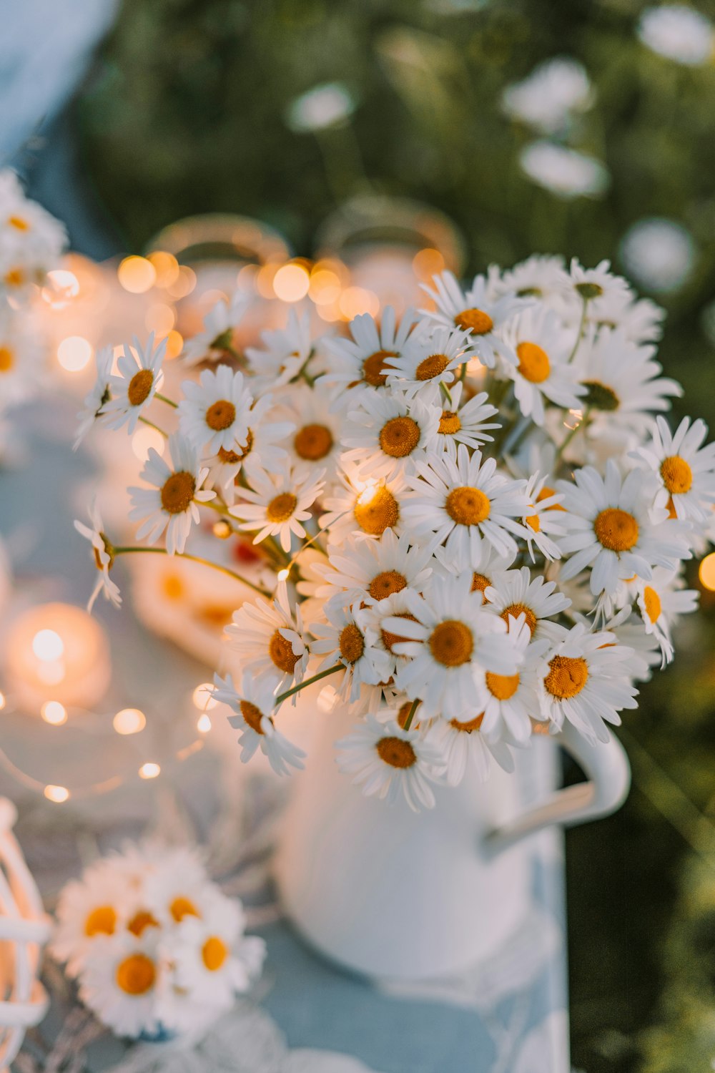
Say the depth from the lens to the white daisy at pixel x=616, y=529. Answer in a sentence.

Looking through the camera, the white daisy at pixel x=616, y=529 is about 39.7 cm away.

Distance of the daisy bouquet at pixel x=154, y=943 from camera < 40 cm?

no

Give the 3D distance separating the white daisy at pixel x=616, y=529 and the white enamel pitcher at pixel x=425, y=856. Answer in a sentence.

The real-world distance between the white daisy at pixel x=616, y=529 and the white enamel pitcher at pixel x=425, y=856 is approximately 20.0 cm.

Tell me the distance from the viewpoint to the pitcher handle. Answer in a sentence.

The photo places the pitcher handle at a depth of 48.6 cm.

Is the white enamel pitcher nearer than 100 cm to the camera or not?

yes

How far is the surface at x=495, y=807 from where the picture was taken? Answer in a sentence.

Along the camera's viewing axis, the surface at x=495, y=807 is 51.7 cm out.

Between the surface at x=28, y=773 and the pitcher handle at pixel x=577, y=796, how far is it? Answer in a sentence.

The vector from the pitcher handle at pixel x=577, y=796 to the surface at x=28, y=773 has a length of 31.9 cm.

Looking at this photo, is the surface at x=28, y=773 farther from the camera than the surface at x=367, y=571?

yes

